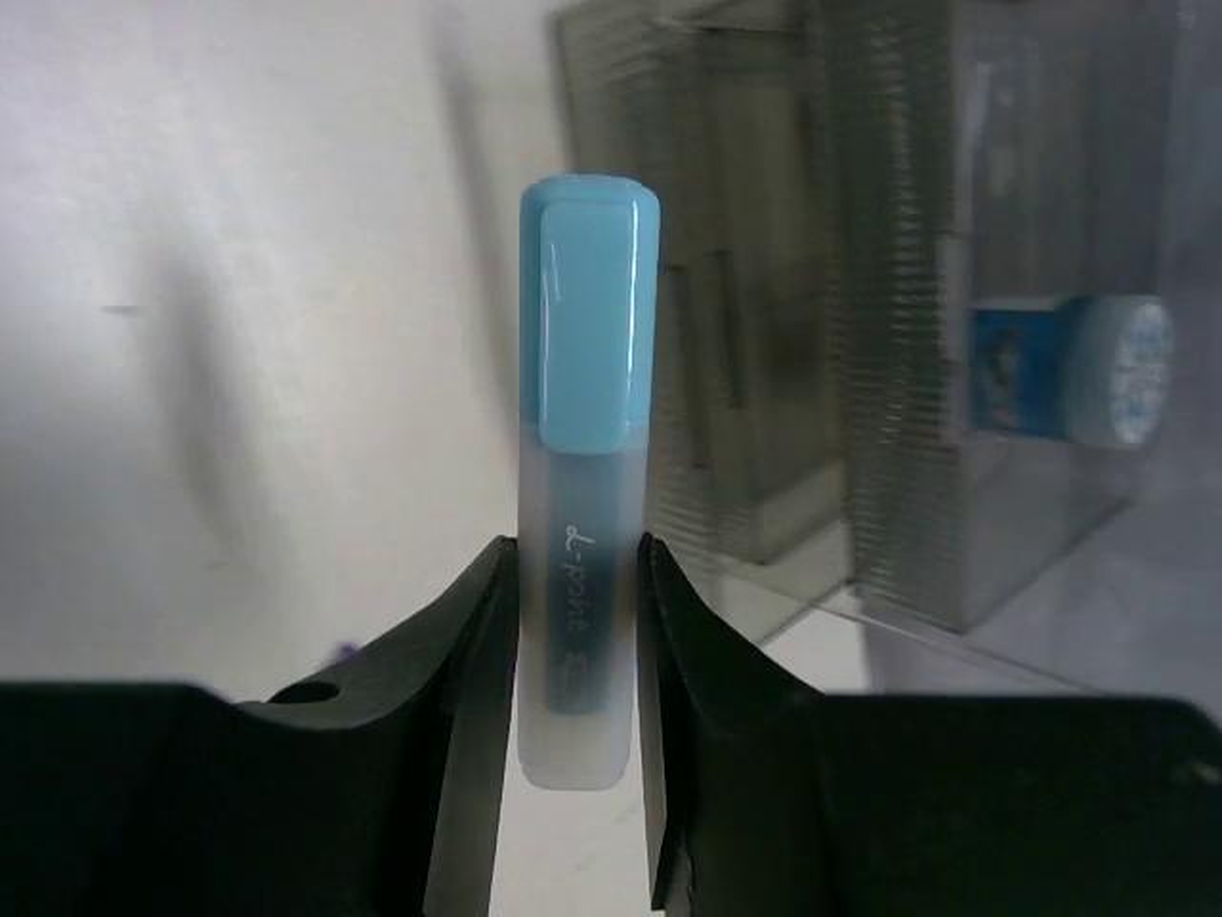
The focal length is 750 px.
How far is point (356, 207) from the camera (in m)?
0.27
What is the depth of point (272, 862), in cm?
4.5
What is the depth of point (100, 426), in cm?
23.5
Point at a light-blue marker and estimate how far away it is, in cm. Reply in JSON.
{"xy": [587, 224], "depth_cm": 11.3}
